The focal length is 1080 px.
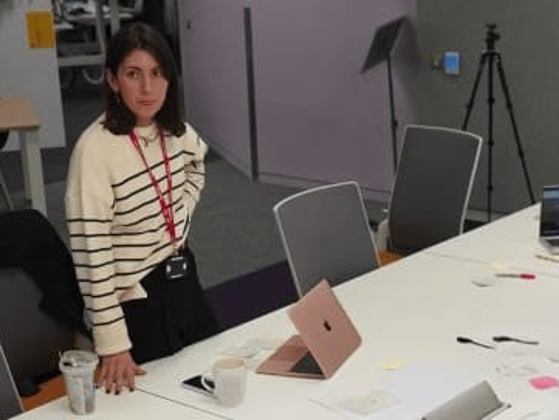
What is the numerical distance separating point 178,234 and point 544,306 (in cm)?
114

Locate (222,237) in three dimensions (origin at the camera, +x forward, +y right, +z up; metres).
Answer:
(6.93, -0.36, -0.18)

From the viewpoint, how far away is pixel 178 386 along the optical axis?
281cm

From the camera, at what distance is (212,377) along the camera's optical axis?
274 centimetres

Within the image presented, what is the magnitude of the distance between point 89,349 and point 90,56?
31.5ft

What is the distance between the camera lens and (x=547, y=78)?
652 centimetres

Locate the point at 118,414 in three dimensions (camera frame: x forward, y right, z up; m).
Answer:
(2.66, -0.40, -0.51)

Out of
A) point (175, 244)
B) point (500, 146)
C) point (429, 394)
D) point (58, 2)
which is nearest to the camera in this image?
point (429, 394)

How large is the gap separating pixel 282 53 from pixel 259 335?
16.9 ft

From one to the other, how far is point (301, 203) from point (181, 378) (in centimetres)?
115

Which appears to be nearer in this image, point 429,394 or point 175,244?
point 429,394

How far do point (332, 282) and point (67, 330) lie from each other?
1.03 metres

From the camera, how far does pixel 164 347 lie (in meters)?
3.06

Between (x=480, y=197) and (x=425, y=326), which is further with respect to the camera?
(x=480, y=197)

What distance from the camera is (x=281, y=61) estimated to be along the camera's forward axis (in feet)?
26.6

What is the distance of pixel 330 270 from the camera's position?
3943 mm

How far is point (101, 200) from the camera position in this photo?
292cm

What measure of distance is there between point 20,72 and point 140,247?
677 centimetres

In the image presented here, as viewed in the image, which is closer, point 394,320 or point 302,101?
point 394,320

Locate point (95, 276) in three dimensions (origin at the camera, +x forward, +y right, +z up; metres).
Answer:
(2.90, -0.49, -0.18)

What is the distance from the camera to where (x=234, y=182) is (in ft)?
27.7

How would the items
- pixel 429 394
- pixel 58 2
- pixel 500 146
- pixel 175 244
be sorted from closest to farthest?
pixel 429 394, pixel 175 244, pixel 500 146, pixel 58 2

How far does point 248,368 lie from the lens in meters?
2.91
